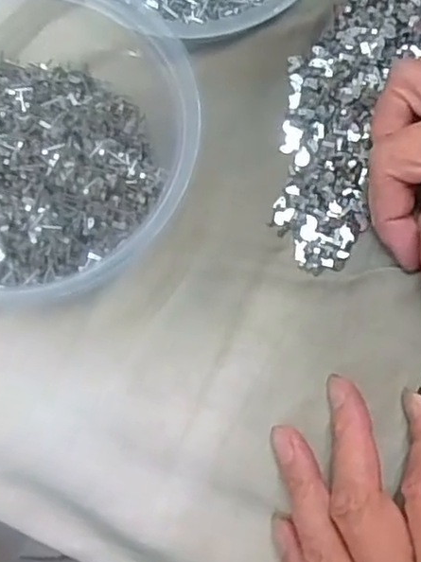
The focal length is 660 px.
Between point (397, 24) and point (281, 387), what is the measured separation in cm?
17.2

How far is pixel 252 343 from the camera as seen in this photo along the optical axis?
269 mm

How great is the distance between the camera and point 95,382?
26.7 cm

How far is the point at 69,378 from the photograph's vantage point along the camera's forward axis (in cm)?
26.8

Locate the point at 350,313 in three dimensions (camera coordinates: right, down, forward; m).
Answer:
(0.058, 0.013, 0.272)

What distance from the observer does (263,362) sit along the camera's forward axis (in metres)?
0.27

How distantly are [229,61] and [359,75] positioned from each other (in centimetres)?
5.9

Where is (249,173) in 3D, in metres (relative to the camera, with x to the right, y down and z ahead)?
(0.017, -0.048, 0.288)

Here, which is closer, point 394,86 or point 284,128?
point 394,86

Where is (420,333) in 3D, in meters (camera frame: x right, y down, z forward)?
(0.087, 0.021, 0.270)

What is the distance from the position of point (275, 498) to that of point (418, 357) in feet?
0.26

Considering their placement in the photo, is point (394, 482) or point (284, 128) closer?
point (394, 482)

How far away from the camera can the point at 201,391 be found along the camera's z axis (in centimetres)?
26.4

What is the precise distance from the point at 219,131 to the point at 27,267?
0.340ft

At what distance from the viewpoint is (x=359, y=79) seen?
28.6 cm

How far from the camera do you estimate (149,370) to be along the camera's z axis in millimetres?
266

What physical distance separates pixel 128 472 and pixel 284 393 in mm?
69

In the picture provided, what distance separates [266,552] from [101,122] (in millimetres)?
188

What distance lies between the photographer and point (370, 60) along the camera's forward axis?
11.31 inches

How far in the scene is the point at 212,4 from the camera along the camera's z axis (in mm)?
292

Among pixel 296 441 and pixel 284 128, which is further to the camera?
pixel 284 128
